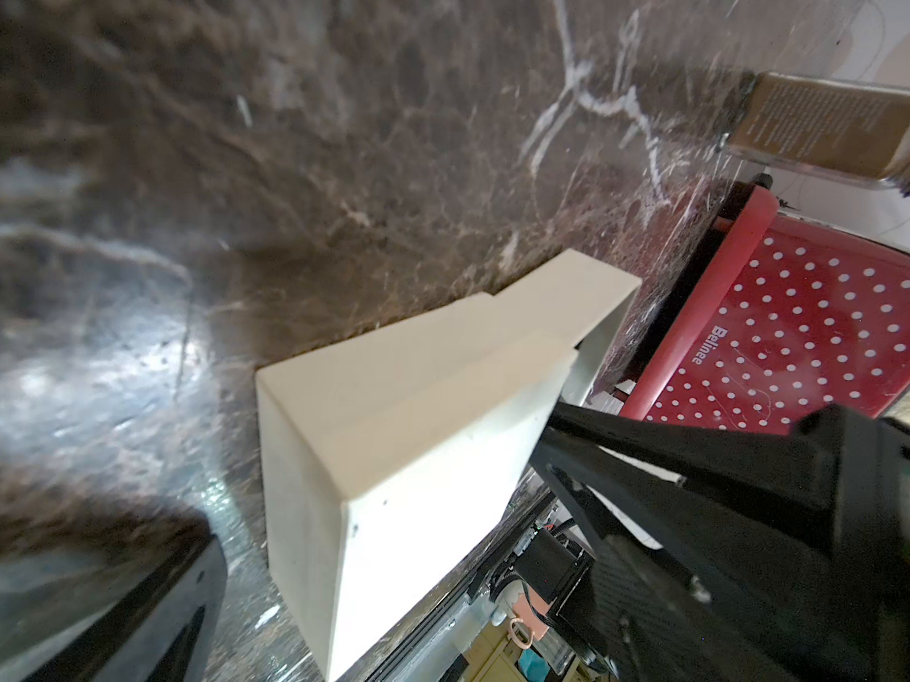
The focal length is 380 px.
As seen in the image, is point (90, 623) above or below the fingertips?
Below
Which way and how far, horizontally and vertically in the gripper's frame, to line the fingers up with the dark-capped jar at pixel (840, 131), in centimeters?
Right by 24.2cm, up by 9.0cm
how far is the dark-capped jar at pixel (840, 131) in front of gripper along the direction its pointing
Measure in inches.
~7.0in
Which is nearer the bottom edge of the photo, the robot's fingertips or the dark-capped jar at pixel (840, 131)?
The robot's fingertips
